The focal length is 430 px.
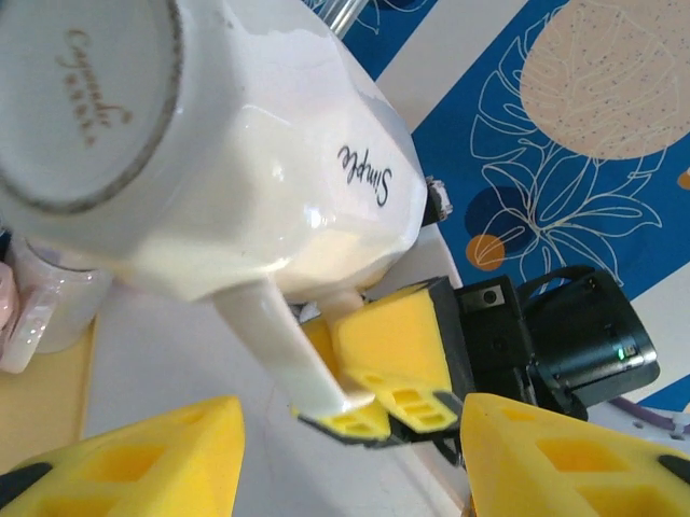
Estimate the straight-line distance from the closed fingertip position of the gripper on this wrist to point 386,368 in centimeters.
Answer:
3.9

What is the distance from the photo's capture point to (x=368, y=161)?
0.112 m

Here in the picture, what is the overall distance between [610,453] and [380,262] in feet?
0.305

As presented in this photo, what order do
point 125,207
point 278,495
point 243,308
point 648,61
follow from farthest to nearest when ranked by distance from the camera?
point 648,61, point 278,495, point 243,308, point 125,207

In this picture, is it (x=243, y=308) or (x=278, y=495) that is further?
(x=278, y=495)

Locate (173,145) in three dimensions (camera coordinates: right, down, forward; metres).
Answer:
(-0.026, -0.017, 0.063)

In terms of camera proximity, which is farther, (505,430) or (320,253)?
(320,253)

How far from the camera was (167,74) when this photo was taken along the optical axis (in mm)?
64

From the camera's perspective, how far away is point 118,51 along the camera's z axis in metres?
0.064

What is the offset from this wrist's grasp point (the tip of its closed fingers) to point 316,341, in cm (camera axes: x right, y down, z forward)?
(-1.1, -0.7, 4.6)

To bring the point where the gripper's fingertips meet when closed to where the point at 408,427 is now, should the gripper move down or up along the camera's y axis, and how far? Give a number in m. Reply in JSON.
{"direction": "down", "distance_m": 0.036}

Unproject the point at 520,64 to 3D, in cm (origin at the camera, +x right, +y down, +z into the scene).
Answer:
(25.9, -28.8, 62.4)

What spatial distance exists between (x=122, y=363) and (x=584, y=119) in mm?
676

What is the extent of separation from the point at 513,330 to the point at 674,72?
0.577m

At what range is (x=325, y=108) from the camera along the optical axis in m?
0.091

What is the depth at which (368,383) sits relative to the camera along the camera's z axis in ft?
0.437

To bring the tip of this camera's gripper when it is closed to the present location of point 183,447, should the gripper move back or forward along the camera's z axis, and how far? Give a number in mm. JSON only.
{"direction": "back", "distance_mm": 26}

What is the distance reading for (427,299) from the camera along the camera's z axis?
5.65 inches

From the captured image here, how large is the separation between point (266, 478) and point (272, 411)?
8.3cm

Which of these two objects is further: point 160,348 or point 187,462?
point 160,348

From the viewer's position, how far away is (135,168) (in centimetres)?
6.2

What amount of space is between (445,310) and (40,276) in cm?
34.2

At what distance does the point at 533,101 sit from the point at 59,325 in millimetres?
661

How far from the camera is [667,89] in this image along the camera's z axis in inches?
21.72

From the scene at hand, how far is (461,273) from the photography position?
2.344ft

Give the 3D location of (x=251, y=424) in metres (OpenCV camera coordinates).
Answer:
(-0.112, 0.199, 0.504)

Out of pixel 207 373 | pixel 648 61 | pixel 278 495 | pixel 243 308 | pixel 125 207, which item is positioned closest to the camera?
pixel 125 207
